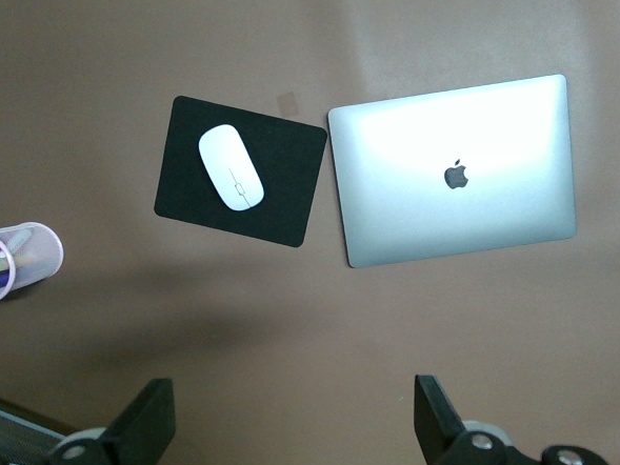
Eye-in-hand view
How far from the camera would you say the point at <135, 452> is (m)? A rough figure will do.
~0.12 m
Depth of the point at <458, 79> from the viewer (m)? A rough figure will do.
~0.51 m
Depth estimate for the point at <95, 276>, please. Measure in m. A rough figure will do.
~0.57 m
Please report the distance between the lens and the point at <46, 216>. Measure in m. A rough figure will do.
~0.57 m
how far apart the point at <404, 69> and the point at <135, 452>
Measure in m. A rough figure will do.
~0.50 m
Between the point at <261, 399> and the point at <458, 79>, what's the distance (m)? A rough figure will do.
~0.51 m
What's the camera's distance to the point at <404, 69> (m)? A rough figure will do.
~0.51 m
